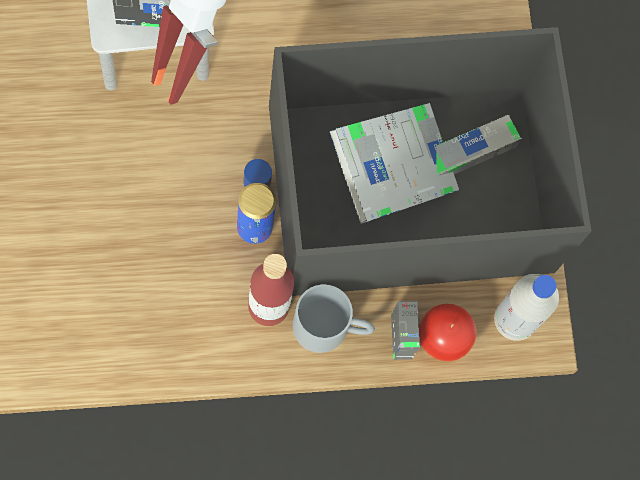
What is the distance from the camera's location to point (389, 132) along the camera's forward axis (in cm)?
211.1

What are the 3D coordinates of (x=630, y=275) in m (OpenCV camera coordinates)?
(0.644, 0.074, 3.013)

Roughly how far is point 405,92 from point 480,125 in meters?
0.129

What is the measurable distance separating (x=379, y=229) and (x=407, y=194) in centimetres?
8.6

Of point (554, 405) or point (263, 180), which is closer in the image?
point (263, 180)

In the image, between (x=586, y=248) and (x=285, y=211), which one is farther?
(x=586, y=248)

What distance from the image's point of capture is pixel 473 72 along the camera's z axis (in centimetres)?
214.6

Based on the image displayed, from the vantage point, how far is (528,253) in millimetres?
2037

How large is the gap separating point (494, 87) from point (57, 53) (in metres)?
0.667

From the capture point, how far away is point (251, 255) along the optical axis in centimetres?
214.3

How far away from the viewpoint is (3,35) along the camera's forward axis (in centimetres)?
221.2

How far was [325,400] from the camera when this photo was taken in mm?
2895

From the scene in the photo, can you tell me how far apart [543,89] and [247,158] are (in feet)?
1.478

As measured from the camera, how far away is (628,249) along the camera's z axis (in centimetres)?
302.9

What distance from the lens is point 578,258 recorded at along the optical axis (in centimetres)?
301.5

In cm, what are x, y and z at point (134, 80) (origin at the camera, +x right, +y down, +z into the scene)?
(-28.2, -24.2, 220.7)
